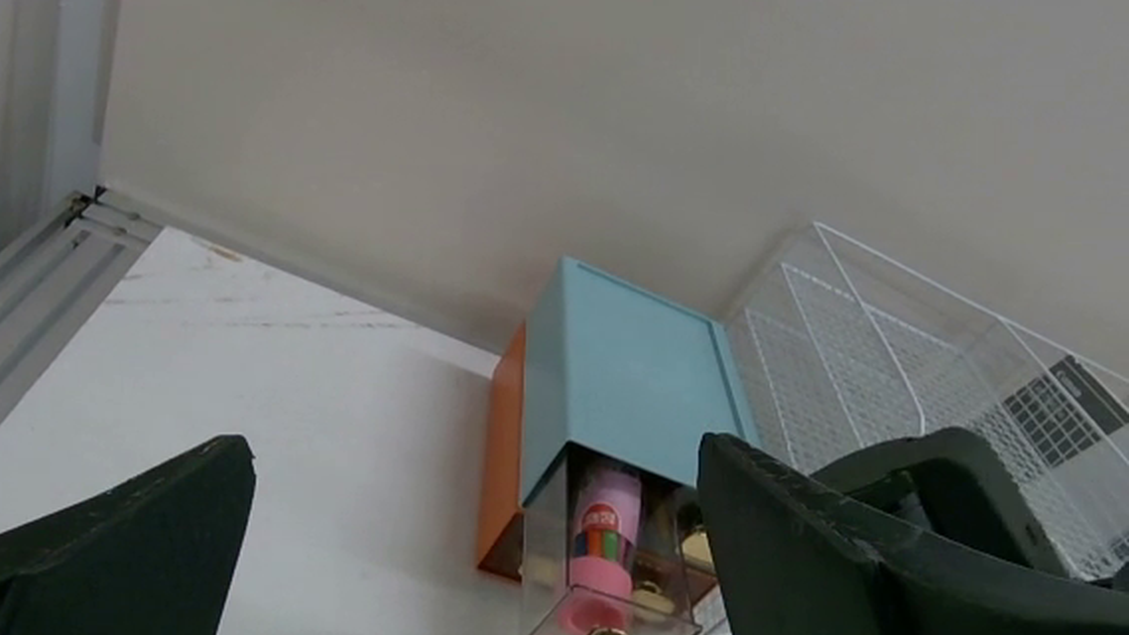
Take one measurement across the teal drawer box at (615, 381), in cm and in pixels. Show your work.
Physical span ≈ 17.3 cm
Endpoints: (524, 381), (739, 381)
Span in the image = 739 − 524 = 215 px
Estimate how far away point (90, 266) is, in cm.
63.4
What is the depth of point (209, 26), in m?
0.63
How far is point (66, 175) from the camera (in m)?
0.72
